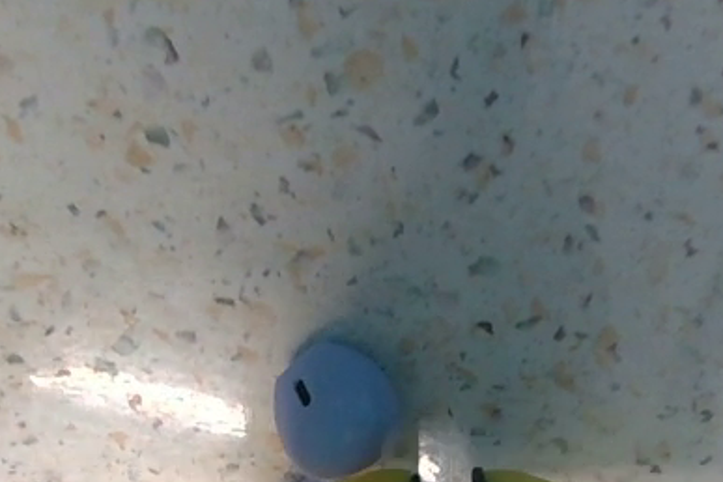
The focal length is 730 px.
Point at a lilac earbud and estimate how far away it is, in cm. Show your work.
Position in the image: (335, 404)
Opposite edges: (280, 374), (386, 451)
Size in the image = √((386 − 280)² + (451 − 374)²) = 131 px
True size ≈ 1.6 cm
Distance from the camera = focal length × true size ÷ size in the image = 730 × 1.6 ÷ 131 = 8.9 cm
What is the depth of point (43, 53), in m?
0.083
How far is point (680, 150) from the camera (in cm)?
8.9
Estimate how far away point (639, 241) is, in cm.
9.2
